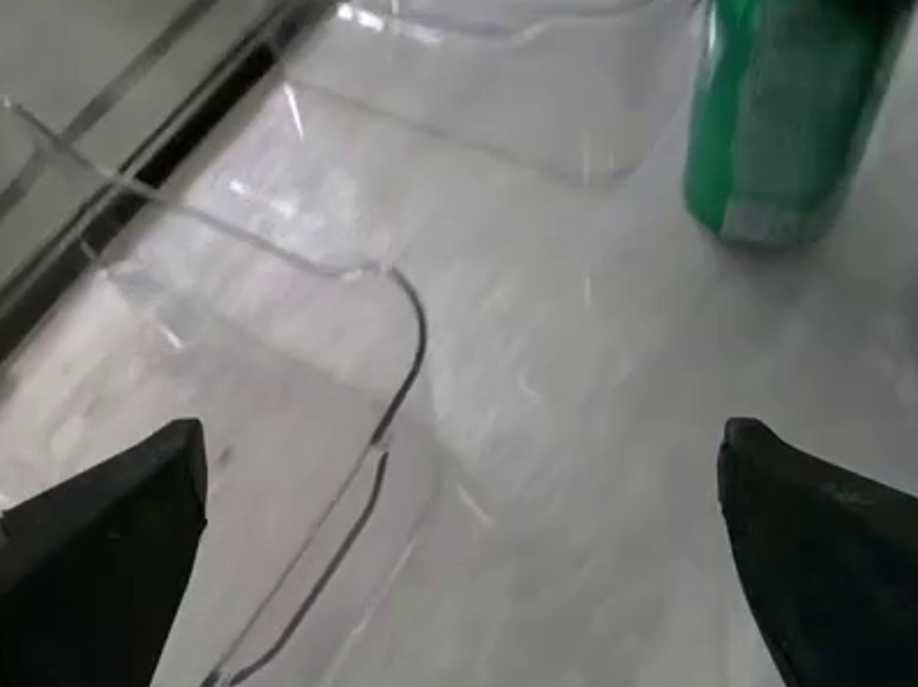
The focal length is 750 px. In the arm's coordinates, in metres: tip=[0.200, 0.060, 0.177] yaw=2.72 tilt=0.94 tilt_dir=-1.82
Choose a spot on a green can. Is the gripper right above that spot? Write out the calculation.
Green can: pixel (783, 97)
Where the gripper would land: (549, 664)
Error right in the image ≈ 0.101 m
Error up in the image ≈ 0.159 m
Image right, in the arm's axes = (cos(yaw), sin(yaw)) = (cos(2.72), sin(2.72)) = (-0.912, 0.409)
Image up, in the arm's axes = (-sin(yaw), cos(yaw)) = (-0.409, -0.912)
Move = error right · image right + error up · image up = 0.101 · (-0.912, 0.409) + 0.159 · (-0.409, -0.912) = (-0.157, -0.104) m
Target = tip + move = (0.200, 0.060) + (-0.157, -0.104) = (0.043, -0.044) m
Length of the move = √((-0.157)² + (-0.104)²) = 0.188 m
Lined up (within 0.02 m)? 0.188 ≥ 0.02, so no
